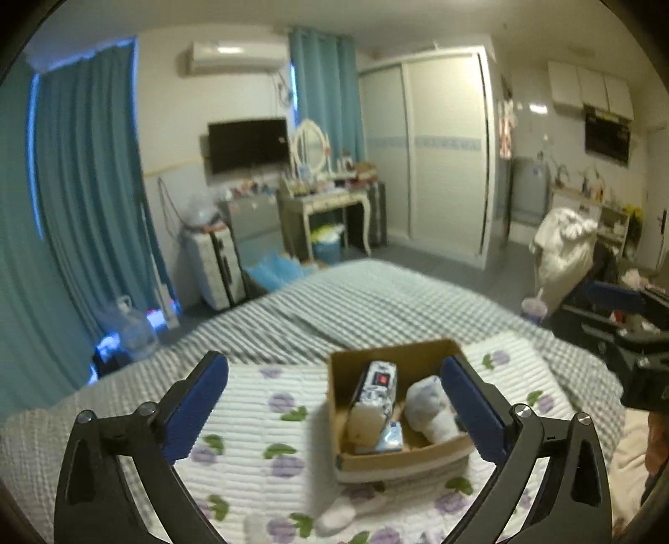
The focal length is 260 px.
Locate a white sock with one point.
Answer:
(338, 513)

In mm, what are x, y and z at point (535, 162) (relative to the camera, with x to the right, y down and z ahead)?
(2427, -1411, 2112)

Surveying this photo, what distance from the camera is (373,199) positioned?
96.48 inches

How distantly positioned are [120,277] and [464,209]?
117.11 inches

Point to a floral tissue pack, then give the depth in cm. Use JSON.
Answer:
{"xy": [376, 387], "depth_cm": 32.8}

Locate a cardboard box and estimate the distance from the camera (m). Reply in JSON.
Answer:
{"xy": [401, 460], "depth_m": 0.237}

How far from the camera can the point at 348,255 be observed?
258.0 cm

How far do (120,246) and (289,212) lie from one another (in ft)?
4.770

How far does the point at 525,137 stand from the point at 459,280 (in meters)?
2.403

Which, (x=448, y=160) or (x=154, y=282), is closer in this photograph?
(x=154, y=282)

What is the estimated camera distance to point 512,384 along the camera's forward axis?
1.276 ft

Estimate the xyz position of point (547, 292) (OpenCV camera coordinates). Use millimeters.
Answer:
(1309, 66, 1165)

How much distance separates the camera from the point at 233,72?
1524 mm

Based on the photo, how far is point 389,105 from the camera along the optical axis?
7.113 ft

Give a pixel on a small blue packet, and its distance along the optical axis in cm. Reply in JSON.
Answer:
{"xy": [391, 437], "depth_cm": 32.9}

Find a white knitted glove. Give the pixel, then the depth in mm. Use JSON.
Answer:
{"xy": [430, 410], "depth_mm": 324}

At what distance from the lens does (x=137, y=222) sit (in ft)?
5.108

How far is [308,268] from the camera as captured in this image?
192.9 centimetres

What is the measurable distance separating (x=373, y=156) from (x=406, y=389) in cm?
271.4

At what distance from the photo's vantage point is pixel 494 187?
5.788 ft

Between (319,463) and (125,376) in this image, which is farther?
(125,376)

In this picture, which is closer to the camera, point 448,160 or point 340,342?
point 340,342
